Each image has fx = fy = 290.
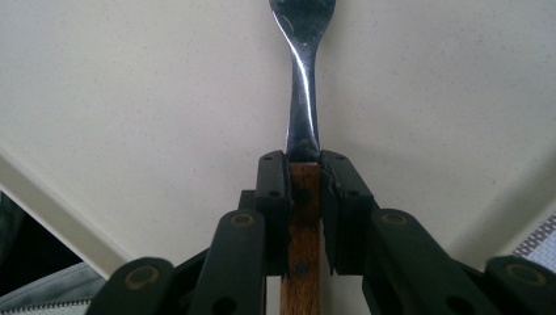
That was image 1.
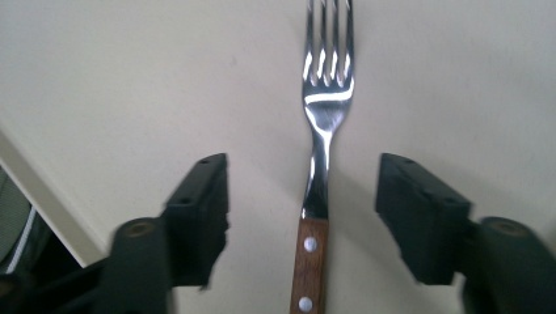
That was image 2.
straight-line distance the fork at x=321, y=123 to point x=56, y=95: 176 mm
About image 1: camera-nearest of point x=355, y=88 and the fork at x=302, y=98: the fork at x=302, y=98
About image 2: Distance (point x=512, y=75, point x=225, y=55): 134 mm
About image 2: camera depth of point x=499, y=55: 122 mm
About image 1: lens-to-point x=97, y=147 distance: 149 mm
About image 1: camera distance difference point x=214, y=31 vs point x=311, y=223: 32 mm
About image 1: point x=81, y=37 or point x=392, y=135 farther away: point x=81, y=37
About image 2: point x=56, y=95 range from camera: 187 mm
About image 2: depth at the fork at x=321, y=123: 140 mm
